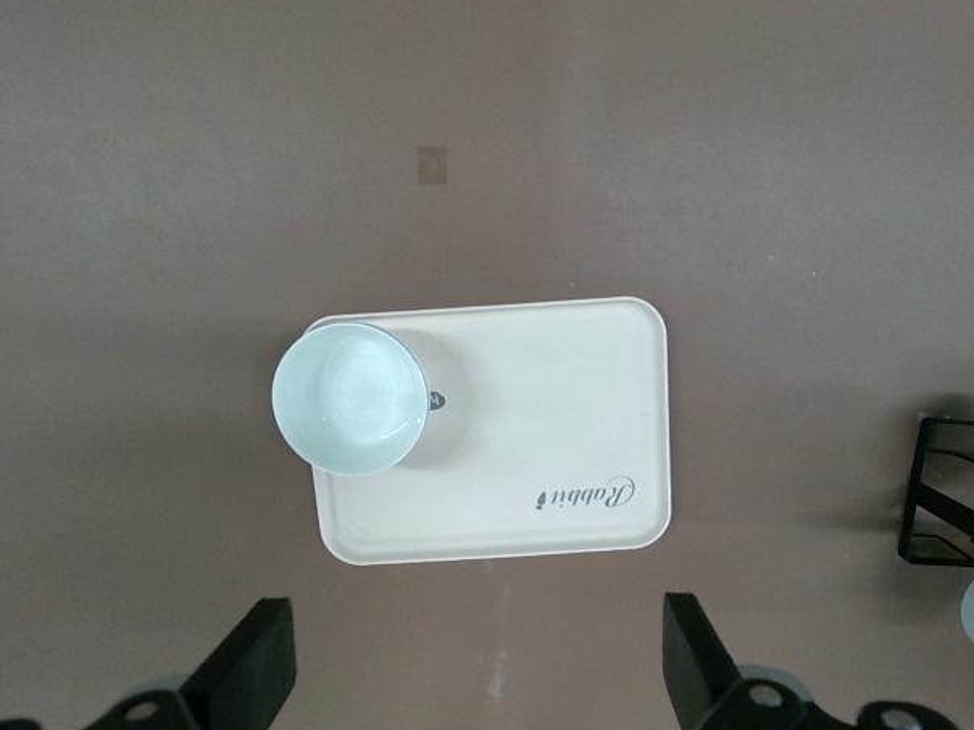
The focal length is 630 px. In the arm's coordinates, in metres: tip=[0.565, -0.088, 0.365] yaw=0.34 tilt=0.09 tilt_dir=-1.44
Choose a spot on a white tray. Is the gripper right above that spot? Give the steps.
White tray: at (542, 456)
Going straight down, the gripper lands at: (517, 365)
Gap right in the picture ≈ 0.020 m
Gap up in the picture ≈ -0.080 m
Picture right, in the arm's axes = (cos(yaw), sin(yaw)) = (cos(0.34), sin(0.34)) = (0.943, 0.333)
Picture up, in the arm's axes = (-sin(yaw), cos(yaw)) = (-0.333, 0.943)
Move = gap right × picture right + gap up × picture up = 0.020 × (0.943, 0.333) + (-0.080) × (-0.333, 0.943) = (0.045, -0.069) m
New position = tip + move = (0.565, -0.088) + (0.045, -0.069) = (0.610, -0.157) m
Length of the move = √(0.045² + (-0.069)²) = 0.082 m
Lined up (within 0.02 m)? 0.082 ≥ 0.02, so no
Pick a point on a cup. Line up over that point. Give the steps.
Cup: at (349, 384)
Going straight down, the gripper lands at: (517, 365)
Gap right in the picture ≈ -0.141 m
Gap up in the picture ≈ -0.011 m
Picture right, in the arm's axes = (cos(yaw), sin(yaw)) = (cos(0.34), sin(0.34)) = (0.943, 0.333)
Picture up, in the arm's axes = (-sin(yaw), cos(yaw)) = (-0.333, 0.943)
Move = gap right × picture right + gap up × picture up = -0.141 × (0.943, 0.333) + (-0.011) × (-0.333, 0.943) = (-0.129, -0.057) m
New position = tip + move = (0.565, -0.088) + (-0.129, -0.057) = (0.436, -0.145) m
Length of the move = √((-0.129)² + (-0.057)²) = 0.141 m
Already lined up (within 0.02 m)? 0.141 ≥ 0.02, so no
